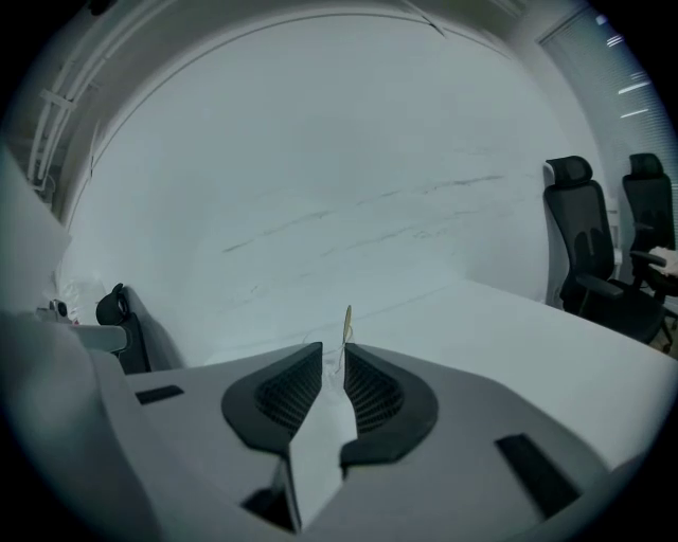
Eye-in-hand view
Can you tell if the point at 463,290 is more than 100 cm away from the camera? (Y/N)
N.
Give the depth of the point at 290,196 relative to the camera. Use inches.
It's roughly 15.8 in from the lens.
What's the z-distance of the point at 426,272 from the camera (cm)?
44.7 cm, roughly.
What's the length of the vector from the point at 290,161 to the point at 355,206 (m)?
The distance is about 0.223 m.
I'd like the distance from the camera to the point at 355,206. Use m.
That's 0.413 m.
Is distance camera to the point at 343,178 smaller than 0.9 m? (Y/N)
Y.
